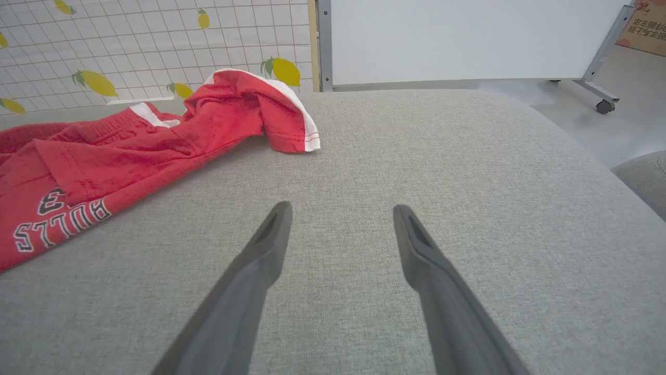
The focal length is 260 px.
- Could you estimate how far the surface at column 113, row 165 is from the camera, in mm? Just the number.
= 194
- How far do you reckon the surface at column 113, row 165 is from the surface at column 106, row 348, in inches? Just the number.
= 5.1
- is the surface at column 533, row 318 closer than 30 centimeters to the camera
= Yep.
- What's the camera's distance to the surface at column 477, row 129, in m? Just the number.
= 0.288
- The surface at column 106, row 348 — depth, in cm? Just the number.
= 13.1
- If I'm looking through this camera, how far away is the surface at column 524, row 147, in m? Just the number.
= 0.268
